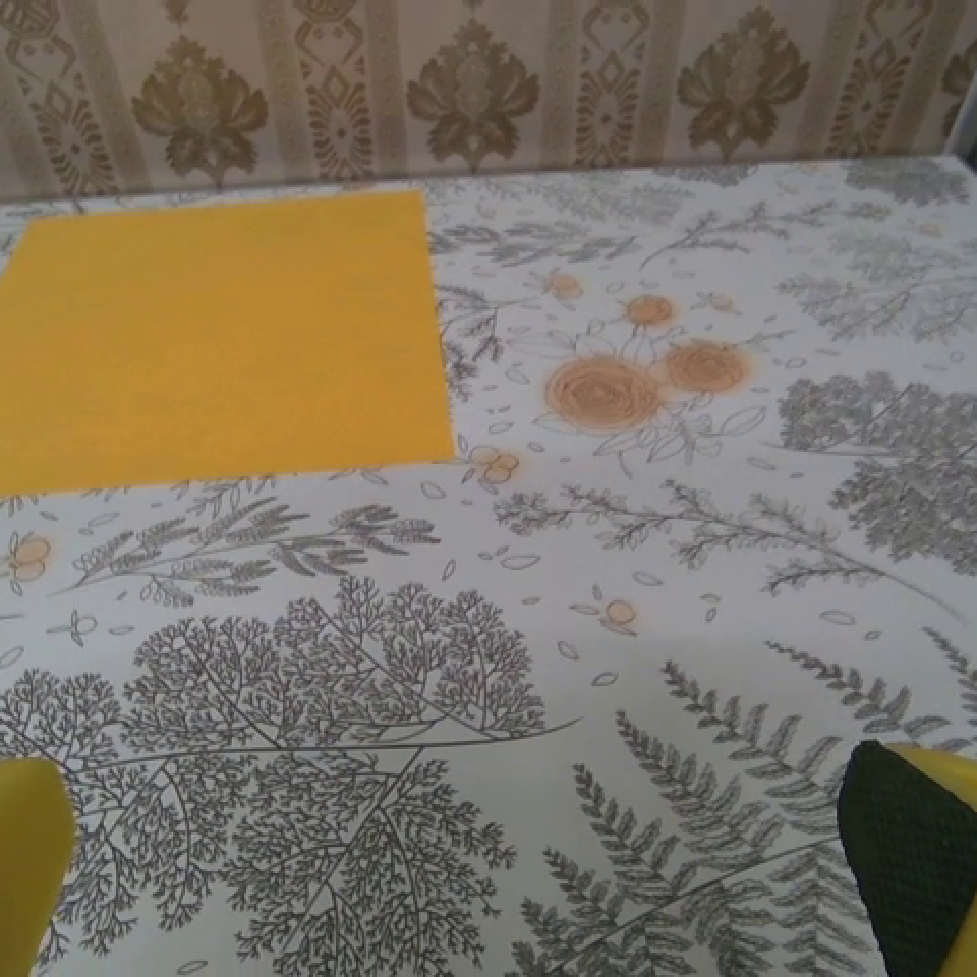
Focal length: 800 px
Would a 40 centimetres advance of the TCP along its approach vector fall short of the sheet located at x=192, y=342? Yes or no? No
